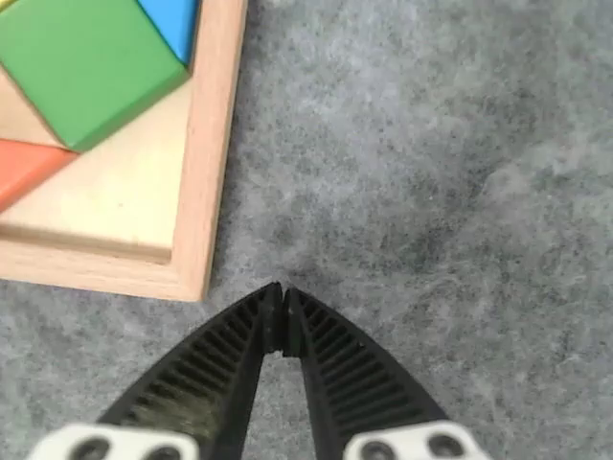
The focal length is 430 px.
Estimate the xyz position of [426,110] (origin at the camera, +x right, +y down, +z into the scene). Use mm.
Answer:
(33, -35, 127)

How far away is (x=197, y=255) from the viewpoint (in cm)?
11.7

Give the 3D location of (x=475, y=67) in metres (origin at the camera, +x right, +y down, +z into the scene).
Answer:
(0.047, -0.047, 0.127)

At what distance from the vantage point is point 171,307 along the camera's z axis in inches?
4.99

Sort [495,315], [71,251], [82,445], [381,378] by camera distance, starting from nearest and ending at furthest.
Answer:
[82,445]
[381,378]
[71,251]
[495,315]

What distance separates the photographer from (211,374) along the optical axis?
0.298 ft

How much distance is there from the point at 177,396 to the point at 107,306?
54mm

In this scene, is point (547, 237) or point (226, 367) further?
point (547, 237)

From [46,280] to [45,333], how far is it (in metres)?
0.022

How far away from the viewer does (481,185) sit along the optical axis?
5.12 inches

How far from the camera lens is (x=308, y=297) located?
11.8 centimetres

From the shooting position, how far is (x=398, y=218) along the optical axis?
0.130 meters

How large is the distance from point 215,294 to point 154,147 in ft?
0.148

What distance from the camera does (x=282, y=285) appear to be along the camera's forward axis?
0.129m

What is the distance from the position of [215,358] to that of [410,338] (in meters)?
0.064

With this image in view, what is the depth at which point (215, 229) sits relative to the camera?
120mm

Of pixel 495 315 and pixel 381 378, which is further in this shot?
pixel 495 315

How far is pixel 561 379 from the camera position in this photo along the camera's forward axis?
13.9cm

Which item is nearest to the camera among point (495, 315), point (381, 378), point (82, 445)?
point (82, 445)

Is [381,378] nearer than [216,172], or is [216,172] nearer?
[381,378]

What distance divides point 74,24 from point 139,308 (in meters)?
0.076

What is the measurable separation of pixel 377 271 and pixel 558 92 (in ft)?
0.248

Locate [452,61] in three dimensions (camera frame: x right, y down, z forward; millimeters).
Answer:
(40, -49, 126)
